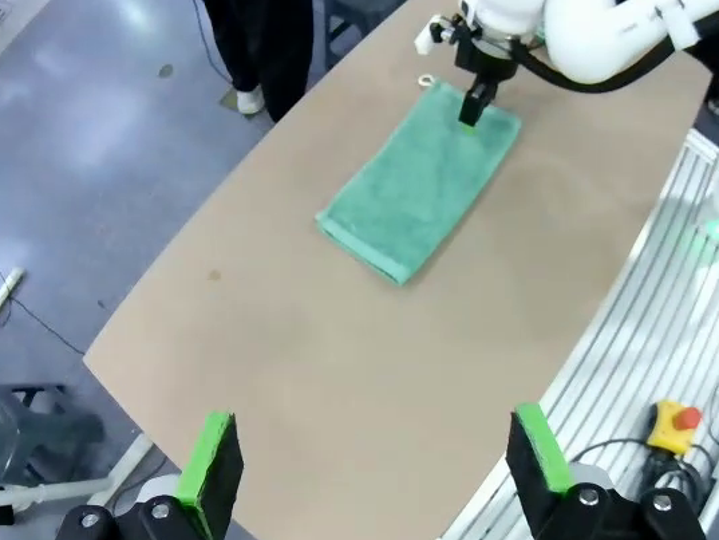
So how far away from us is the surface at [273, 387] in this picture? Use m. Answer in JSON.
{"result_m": 0.671}
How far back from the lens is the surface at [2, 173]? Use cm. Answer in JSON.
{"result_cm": 198.9}
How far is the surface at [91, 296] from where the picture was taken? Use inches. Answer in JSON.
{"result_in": 67.9}
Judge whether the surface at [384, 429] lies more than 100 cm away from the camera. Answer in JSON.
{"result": false}
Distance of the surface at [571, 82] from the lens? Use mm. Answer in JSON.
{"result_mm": 521}
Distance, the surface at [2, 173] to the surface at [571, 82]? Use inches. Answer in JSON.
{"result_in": 101.2}
